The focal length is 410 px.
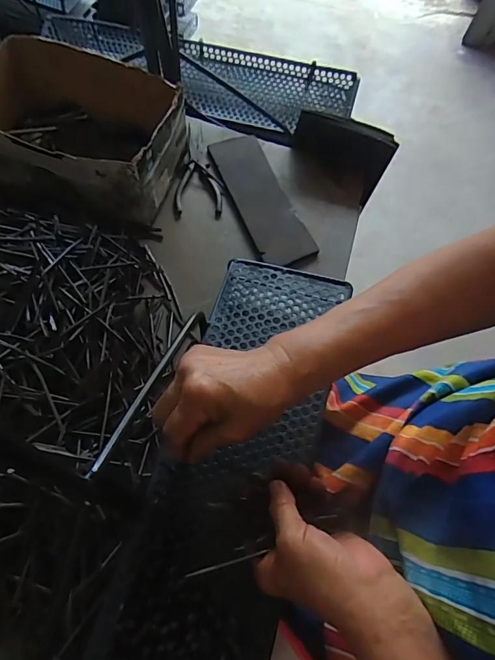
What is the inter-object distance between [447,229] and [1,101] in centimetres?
137.7

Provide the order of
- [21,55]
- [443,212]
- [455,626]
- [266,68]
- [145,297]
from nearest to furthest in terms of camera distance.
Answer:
[455,626]
[145,297]
[21,55]
[266,68]
[443,212]

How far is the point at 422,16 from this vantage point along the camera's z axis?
2.100 meters

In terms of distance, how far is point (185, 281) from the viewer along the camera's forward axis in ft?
1.904

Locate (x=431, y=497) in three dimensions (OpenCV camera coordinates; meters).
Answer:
(0.140, 0.131, 0.323)

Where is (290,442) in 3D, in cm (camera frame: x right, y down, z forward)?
(4.9, 13.7, 49.3)

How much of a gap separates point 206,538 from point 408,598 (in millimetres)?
147

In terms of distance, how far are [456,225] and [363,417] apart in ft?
4.117

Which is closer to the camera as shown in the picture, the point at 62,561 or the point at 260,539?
the point at 260,539

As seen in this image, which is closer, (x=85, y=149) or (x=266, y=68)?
(x=85, y=149)

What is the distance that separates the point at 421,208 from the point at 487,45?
0.953 m

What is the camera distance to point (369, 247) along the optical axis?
4.659ft

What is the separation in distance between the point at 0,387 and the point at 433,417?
437 millimetres

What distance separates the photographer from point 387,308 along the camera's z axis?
0.334m

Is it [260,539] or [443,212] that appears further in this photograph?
[443,212]

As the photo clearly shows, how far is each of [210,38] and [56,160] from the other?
1.824 metres

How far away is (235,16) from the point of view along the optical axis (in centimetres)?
203.4

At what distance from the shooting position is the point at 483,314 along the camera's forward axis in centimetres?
34.4

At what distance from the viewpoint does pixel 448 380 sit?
478 mm

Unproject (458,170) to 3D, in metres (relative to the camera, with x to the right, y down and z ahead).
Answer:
(0.740, -0.558, 1.624)

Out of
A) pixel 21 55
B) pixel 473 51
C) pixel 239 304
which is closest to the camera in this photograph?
pixel 239 304

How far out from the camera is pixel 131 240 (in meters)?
0.582

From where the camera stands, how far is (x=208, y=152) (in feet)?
2.275
